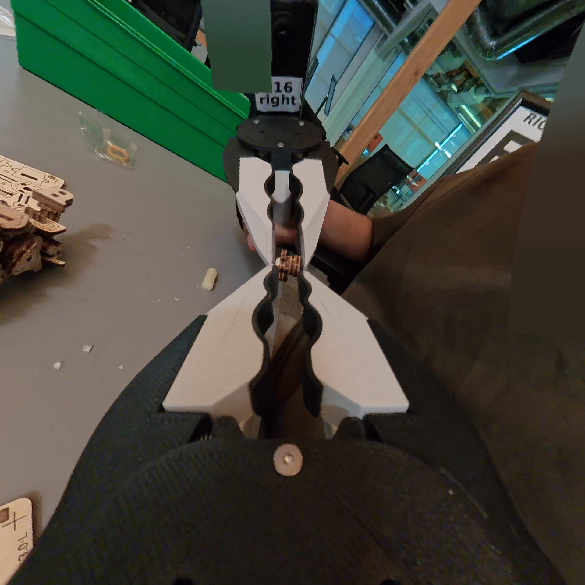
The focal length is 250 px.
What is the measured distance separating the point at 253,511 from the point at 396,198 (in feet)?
17.310

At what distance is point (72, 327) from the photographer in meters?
0.147

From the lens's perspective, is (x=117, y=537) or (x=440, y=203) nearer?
(x=117, y=537)

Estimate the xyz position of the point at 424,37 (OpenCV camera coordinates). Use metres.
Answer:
(1.058, -2.051, 1.970)

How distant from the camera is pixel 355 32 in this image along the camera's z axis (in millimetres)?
4710

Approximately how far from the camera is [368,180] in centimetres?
215.7

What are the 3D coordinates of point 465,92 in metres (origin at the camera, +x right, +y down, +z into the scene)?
(2.834, -3.278, 4.016)

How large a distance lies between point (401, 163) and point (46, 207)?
241.8cm

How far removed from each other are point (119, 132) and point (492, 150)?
2.540 feet

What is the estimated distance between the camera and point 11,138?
211mm

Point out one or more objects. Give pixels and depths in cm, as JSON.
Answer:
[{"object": "white peg", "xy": [209, 278], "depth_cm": 23.3}, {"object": "small bag", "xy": [108, 142], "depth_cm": 27.8}, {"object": "green bin", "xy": [126, 72], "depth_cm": 30.0}]

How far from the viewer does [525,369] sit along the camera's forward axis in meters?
0.152

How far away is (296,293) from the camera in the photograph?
13.01 inches

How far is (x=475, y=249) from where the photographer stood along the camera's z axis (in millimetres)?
209

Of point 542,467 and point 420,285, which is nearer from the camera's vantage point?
point 542,467

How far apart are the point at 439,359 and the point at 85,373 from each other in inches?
9.41

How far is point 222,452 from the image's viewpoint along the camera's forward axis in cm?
5.1
